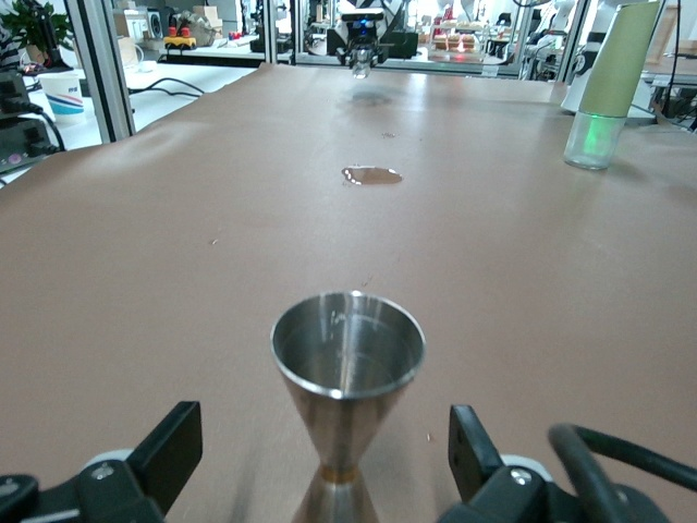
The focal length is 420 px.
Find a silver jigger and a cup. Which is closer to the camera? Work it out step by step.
Silver jigger: pixel (346, 349), depth ~ 15.0 cm
Cup: pixel (61, 86), depth ~ 80.0 cm
Comparison: 15.0 < 80.0
Closer: silver jigger
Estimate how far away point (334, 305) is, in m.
0.15
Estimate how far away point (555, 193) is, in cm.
58.4
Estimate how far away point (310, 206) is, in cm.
50.7
